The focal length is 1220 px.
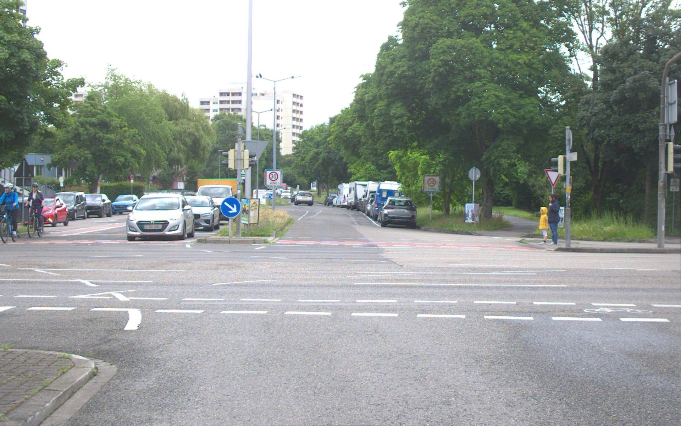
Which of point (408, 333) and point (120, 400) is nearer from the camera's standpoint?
point (120, 400)

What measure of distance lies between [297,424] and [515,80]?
164ft

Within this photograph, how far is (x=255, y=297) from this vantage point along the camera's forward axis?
15.3m

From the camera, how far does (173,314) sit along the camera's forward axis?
508 inches

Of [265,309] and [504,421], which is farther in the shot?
[265,309]

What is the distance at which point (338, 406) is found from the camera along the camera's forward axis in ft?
26.6

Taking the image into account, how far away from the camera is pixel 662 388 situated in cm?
862

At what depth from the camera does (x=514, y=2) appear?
56356 mm

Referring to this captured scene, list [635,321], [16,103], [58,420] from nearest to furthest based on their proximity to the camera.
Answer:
[58,420], [635,321], [16,103]

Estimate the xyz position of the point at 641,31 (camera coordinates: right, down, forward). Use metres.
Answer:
(15.50, -9.03, 62.23)

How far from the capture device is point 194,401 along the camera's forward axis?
8.23 metres

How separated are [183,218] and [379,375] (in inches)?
1136

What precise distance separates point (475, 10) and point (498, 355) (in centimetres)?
4764

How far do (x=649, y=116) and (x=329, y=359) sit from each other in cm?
4323

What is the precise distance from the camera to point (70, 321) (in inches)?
482

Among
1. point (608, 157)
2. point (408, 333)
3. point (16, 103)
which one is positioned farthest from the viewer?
point (608, 157)

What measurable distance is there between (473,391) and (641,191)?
50121 mm

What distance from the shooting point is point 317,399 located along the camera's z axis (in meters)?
8.27

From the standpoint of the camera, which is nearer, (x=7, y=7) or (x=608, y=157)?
(x=7, y=7)

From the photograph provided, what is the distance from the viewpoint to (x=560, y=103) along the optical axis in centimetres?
6106

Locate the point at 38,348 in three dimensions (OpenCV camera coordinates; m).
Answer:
(-2.58, 1.20, 10.47)

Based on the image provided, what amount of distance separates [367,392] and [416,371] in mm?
831

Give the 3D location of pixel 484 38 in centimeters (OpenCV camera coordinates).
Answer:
(664, -768, 5509)
